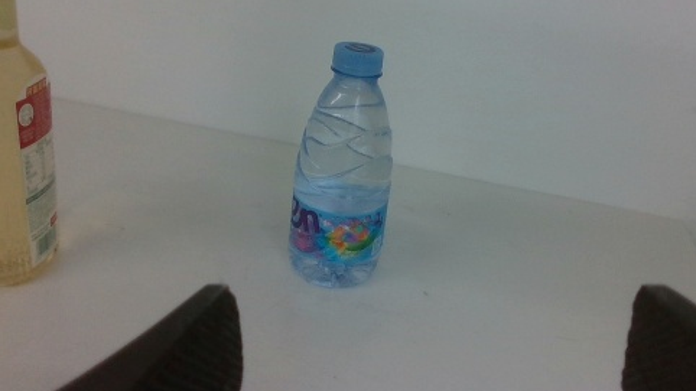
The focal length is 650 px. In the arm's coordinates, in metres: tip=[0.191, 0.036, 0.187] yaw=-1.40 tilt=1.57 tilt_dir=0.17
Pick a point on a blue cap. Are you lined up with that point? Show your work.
Blue cap: at (357, 58)
Spot straight below the gripper: below the picture
Error right in the picture ≈ -0.035 m
Error up in the picture ≈ 0.302 m
Picture right, in the arm's axes = (cos(yaw), sin(yaw)) = (cos(-1.40), sin(-1.40)) = (0.170, -0.985)
Picture up, in the arm's axes = (-sin(yaw), cos(yaw)) = (0.985, 0.170)
Move = error right × picture right + error up × picture up = -0.035 × (0.170, -0.985) + 0.302 × (0.985, 0.170) = (0.292, 0.086) m
Goal = tip + move = (0.191, 0.036) + (0.292, 0.086) = (0.483, 0.122) m
Distance to move = √(0.292² + 0.086²) = 0.304 m
Lined up (within 0.02 m)? 0.304 ≥ 0.02, so no
